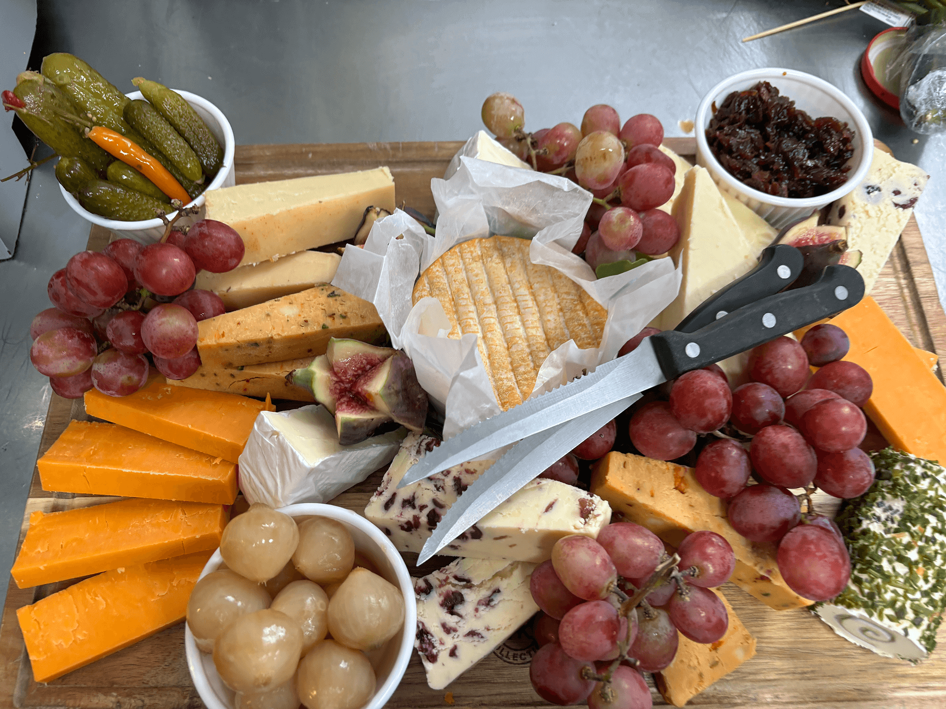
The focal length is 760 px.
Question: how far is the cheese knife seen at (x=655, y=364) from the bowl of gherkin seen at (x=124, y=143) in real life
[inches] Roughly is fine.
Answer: 10

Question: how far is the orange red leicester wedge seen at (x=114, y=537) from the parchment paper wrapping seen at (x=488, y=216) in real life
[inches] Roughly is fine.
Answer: 9

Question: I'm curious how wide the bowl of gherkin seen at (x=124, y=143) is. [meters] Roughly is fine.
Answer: 0.07

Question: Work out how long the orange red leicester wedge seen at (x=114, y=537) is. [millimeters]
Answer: 93

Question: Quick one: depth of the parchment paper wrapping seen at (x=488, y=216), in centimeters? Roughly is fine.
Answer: 37

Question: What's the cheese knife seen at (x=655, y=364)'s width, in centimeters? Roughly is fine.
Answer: 2

